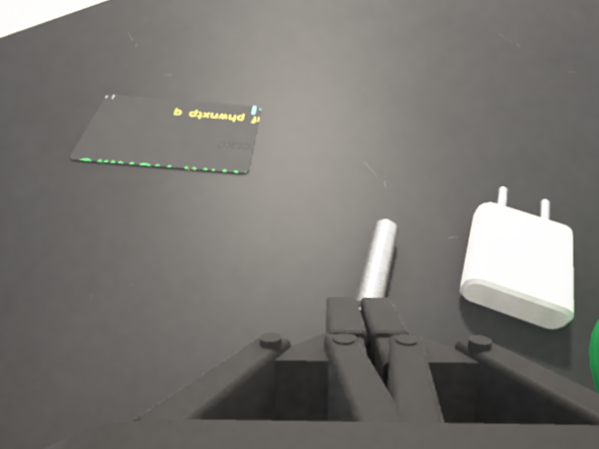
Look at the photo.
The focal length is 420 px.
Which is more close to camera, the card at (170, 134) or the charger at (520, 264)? Pretty sure it's the charger.
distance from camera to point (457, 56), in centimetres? About 28.8 centimetres from the camera.
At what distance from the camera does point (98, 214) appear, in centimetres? Maybe 18.5 centimetres.
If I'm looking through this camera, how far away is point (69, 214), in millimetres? It's about 184 millimetres away.
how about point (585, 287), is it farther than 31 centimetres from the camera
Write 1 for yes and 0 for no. 0
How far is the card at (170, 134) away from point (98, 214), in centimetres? About 5.9 centimetres apart.
